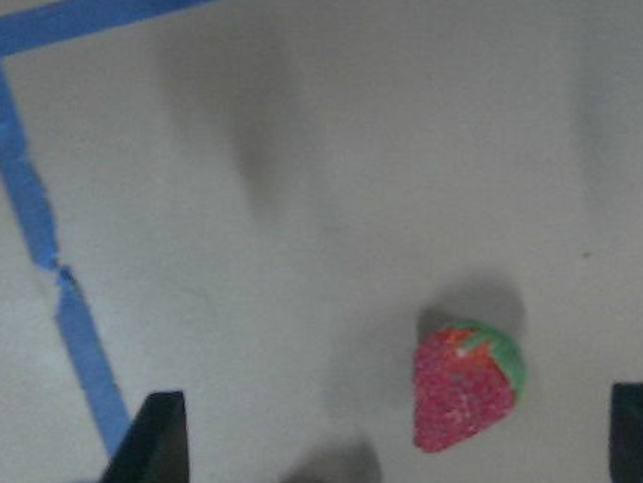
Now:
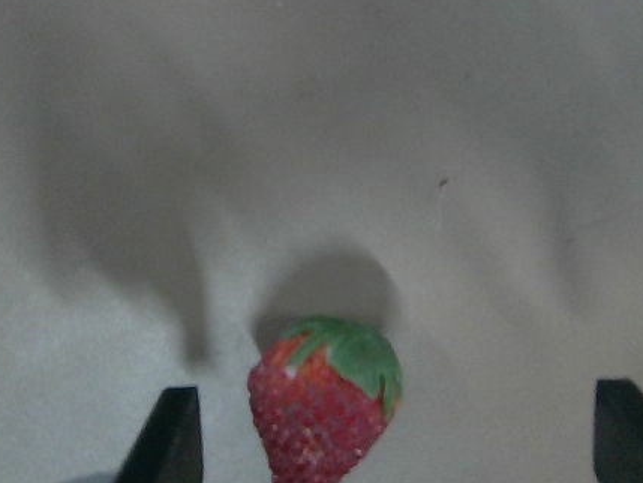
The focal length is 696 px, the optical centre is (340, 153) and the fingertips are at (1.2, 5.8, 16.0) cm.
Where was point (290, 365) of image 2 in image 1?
[460, 347]
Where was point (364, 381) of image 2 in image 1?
[511, 375]
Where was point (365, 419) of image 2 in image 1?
[502, 400]
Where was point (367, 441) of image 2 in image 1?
[495, 417]
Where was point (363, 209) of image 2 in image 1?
[526, 255]
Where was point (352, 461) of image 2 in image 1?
[481, 428]
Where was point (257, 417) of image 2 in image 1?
[419, 377]
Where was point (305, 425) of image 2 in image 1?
[462, 391]
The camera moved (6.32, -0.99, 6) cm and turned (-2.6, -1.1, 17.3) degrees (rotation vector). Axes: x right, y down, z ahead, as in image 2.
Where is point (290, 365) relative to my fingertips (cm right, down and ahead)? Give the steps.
Same point in image 1: (460, 347)
Lens distortion: small
With the camera's turn undone = (460, 347) rotated by (2.6, 1.1, -17.3) degrees = (520, 269)
Parallax in x = 520 - 290 = 230 px
Pixels from centre = 520 - 340 = 180 px
Depth = (focal length * move right - pixels from centre * move ahead) / parallax = (696 * 6.32 - 180 * 6) / 230 = (4398.72 - 1080) / 230 = 3318.72 / 230 = 14.4 cm
Right of the camera = (x - centre x) * depth / focal length = (290 - 340) * 14.4 / 696 = -1.0 cm
Down from the camera = (y - centre y) * depth / focal length = (365 - 153) * 14.4 / 696 = 4.4 cm
Offset = (right, down, depth) - fingertips = (-1.0, 4.4, 14.4) - (1.2, 5.8, 16.0) = (-2.2, -1.4, -1.6) cm
Would closing now pinch that exact spot? maybe
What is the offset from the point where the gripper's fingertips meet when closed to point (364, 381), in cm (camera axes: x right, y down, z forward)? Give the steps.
Same point in image 1: (511, 375)
Lens distortion: small
With the camera's turn undone = (511, 375) rotated by (2.6, 1.1, -17.3) degrees = (576, 280)
Parallax in x = 576 - 364 = 212 px
Pixels from centre = 576 - 340 = 236 px
Depth = (focal length * move right - pixels from centre * move ahead) / parallax = (696 * 6.32 - 236 * 6) / 212 = (4398.72 - 1416) / 212 = 2982.72 / 212 = 14.1 cm
Right of the camera = (x - centre x) * depth / focal length = (364 - 340) * 14.1 / 696 = 0.5 cm
Down from the camera = (y - centre y) * depth / focal length = (381 - 153) * 14.1 / 696 = 4.6 cm
Offset = (right, down, depth) - fingertips = (0.5, 4.6, 14.1) - (1.2, 5.8, 16.0) = (-0.7, -1.2, -1.9) cm
Would closing now pinch that exact spot? maybe
